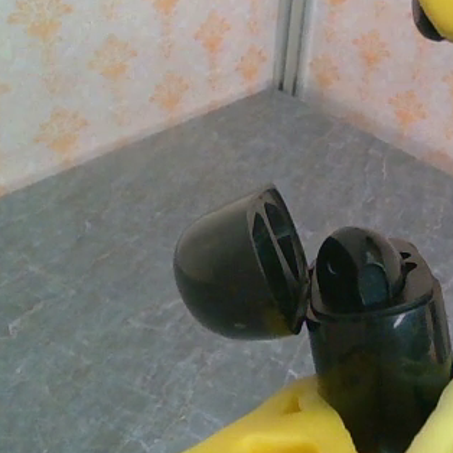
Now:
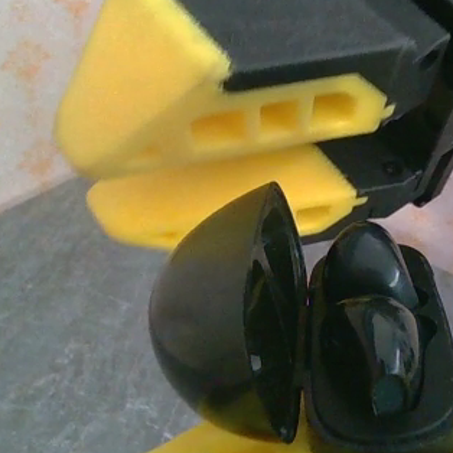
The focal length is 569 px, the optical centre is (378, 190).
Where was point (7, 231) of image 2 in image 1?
[138, 160]
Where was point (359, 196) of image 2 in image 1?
moved
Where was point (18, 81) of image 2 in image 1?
[156, 11]
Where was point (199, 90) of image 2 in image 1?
moved
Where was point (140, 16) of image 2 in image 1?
moved
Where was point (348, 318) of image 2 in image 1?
on the gripper
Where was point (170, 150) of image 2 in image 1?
moved
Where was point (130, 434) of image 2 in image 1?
[255, 367]
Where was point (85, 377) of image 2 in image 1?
hidden
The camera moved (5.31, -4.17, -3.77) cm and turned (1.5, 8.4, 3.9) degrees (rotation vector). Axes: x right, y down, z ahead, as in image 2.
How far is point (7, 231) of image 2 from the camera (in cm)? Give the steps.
Match in image 1: (138, 160)
Lens distortion: small
Without the rotation = (138, 160) rotated by (-1.5, -8.4, -3.9) degrees = (32, 194)
Shift in y = 194 - 231 = -37 px
Pixels from centre = 194 - 190 = 4 px
Depth = (focal length · move down - pixels from centre · move ahead) / shift = (569 · (-4.17) - 4 · (-3.77)) / (-37) = (-2372.73 - (-15.08)) / (-37) = -2357.65 / (-37) = 63.7 cm
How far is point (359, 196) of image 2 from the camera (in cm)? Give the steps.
Match in image 1: it moved, so can't triangulate
Estimated depth ≈ 15.1 cm
